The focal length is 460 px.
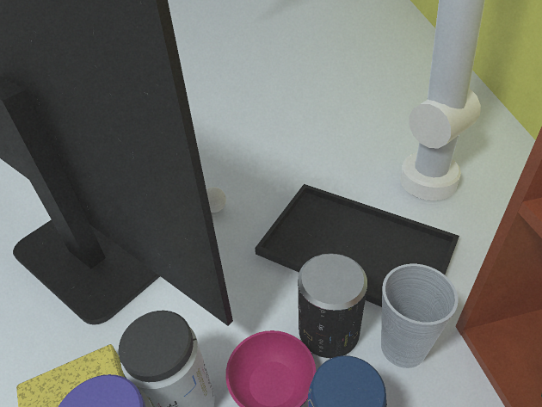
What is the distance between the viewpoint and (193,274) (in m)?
0.465

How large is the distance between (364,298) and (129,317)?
30.7cm

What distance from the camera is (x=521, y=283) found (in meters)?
0.496

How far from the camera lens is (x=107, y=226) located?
0.563m

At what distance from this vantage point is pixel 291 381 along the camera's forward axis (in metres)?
0.515

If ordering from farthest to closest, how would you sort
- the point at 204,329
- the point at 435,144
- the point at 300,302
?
1. the point at 435,144
2. the point at 204,329
3. the point at 300,302

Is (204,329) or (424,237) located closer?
(204,329)

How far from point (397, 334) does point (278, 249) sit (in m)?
0.231

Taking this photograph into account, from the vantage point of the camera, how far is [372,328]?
562 mm

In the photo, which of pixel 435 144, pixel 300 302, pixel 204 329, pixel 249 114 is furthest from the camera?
pixel 249 114

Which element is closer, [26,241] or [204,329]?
[204,329]

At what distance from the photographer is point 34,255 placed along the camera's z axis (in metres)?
0.665

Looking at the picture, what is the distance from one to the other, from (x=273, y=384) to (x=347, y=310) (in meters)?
0.131

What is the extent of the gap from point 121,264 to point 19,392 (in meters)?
0.202

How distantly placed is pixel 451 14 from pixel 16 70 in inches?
19.14

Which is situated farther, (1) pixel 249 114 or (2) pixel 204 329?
(1) pixel 249 114

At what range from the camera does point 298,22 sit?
1.228m

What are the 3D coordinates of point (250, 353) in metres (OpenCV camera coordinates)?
(-0.024, 0.174, 0.530)

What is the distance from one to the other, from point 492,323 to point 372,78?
0.616 meters

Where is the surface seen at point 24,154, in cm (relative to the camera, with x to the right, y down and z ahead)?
(-27.8, -5.5, 51.5)

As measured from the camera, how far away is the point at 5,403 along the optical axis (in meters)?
0.518

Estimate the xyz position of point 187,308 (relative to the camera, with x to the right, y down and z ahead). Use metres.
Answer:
(-0.110, 0.137, 0.597)

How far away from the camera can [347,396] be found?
1.273 feet
